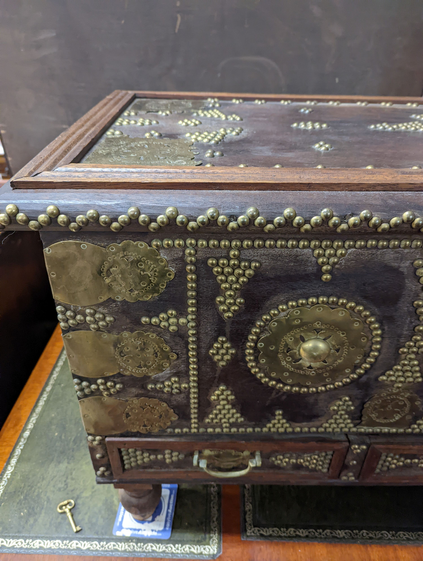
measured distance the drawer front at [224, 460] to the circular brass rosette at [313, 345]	20.0 cm.
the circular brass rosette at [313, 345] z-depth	44.1 cm.
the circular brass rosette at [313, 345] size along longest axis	13.8 cm.
